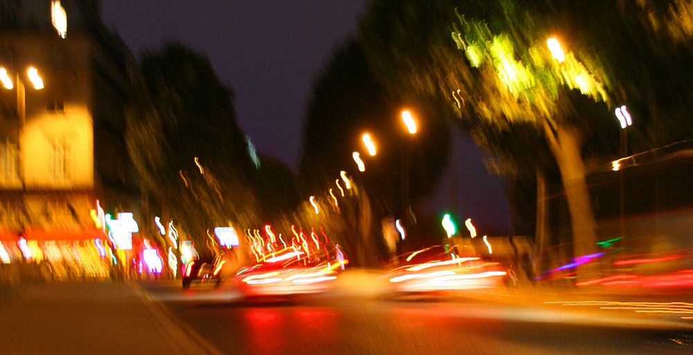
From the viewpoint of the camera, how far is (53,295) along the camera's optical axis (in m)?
29.8

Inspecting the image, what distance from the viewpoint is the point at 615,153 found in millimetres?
25703

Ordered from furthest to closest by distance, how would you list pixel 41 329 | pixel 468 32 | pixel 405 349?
pixel 468 32, pixel 41 329, pixel 405 349

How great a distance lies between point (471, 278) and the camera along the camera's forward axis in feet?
72.8

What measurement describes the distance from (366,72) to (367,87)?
2.70 ft

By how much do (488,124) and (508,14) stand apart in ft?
18.1

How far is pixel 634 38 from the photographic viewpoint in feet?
54.4

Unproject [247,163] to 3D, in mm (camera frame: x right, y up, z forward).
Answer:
(-6824, 975, 60531)

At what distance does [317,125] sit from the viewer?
50.5 m

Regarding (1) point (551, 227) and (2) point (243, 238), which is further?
(2) point (243, 238)

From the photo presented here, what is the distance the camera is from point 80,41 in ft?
194

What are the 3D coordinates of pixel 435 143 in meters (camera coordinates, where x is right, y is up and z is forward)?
(5.15, 1.98, 51.00)

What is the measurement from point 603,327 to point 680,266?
139 inches

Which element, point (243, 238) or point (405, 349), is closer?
point (405, 349)

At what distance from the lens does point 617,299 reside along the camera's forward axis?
14.9 m

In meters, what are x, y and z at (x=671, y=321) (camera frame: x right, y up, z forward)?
(4.87, -2.15, 13.20)

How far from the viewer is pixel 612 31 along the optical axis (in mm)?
16922

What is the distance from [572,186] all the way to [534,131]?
4546mm

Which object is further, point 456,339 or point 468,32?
point 468,32

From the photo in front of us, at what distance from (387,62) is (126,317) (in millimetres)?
10291

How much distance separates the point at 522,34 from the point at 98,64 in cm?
4809

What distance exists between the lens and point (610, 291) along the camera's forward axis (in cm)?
1517

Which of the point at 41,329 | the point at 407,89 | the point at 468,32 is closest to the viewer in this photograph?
the point at 41,329
